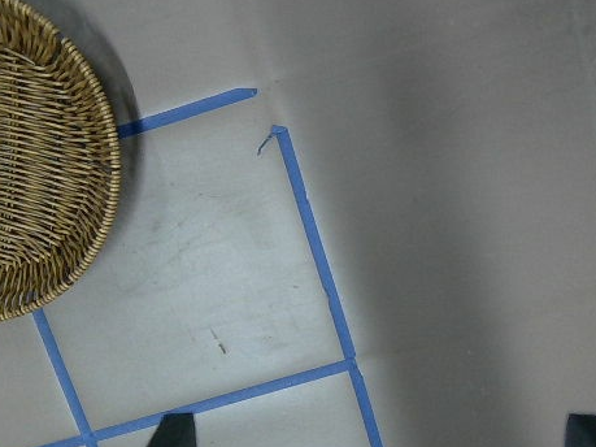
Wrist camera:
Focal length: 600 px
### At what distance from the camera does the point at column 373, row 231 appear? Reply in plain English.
Roughly 47.8 cm from the viewpoint.

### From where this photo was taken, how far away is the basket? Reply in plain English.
Maybe 46.9 cm.

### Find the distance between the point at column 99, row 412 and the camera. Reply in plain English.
Looks like 51.1 cm.

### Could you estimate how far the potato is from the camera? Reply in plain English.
No potato in view, so I can't say.

